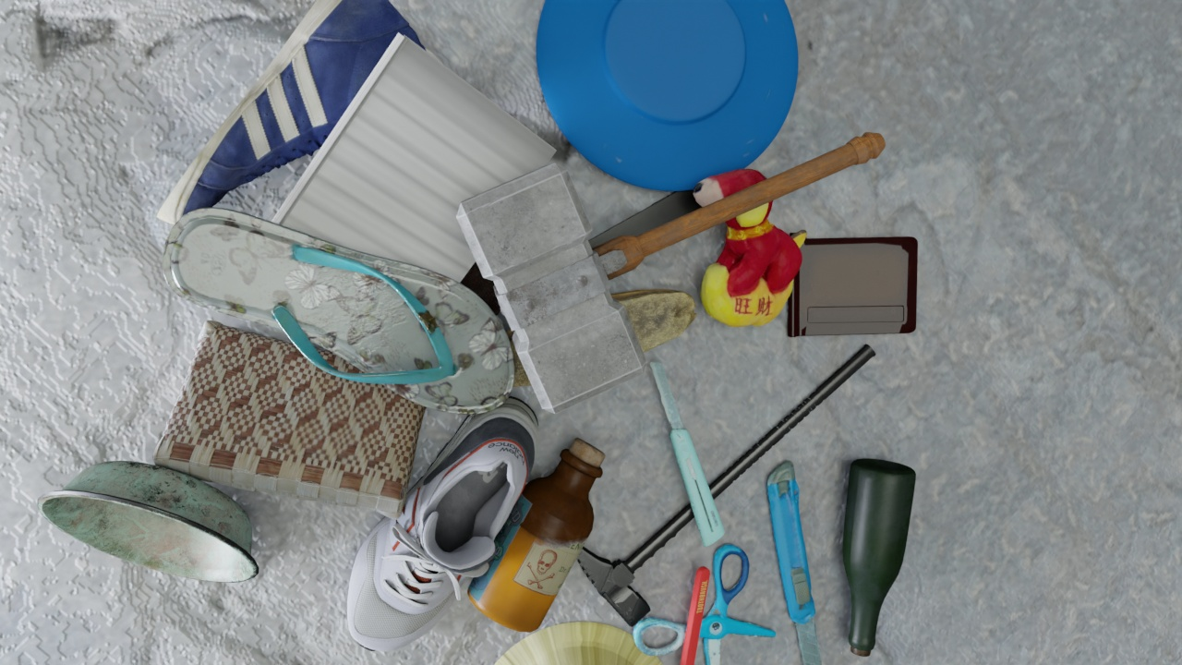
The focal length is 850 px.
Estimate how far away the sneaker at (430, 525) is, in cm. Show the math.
Edge pixels: (536, 419), (352, 637)
Real size across the view ≈ 22.2 cm
Size in pixels = √((536 − 352)² + (637 − 419)²) = 285 px
Distance = focal length × real size / size in pixels = 850 × 22.2 / 285 = 66.2 cm
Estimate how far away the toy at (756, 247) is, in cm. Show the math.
Edge pixels: (747, 168), (747, 326)
Real size across the view ≈ 13.2 cm
Size in pixels = 326 − 168 = 158 px
Distance = focal length × real size / size in pixels = 850 × 13.2 / 158 = 71.0 cm
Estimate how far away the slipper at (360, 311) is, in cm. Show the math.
Edge pixels: (163, 251), (513, 366)
Real size across the view ≈ 26.7 cm
Size in pixels = √((513 − 163)² + (366 − 251)²) = 368 px
Distance = focal length × real size / size in pixels = 850 × 26.7 / 368 = 61.7 cm
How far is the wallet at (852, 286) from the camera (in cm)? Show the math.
Edge pixels: (788, 302), (916, 301)
Real size across the view ≈ 11.4 cm
Size in pixels = √((916 − 788)² + (302 − 301)²) = 128 px
Distance = focal length × real size / size in pixels = 850 × 11.4 / 128 = 75.7 cm
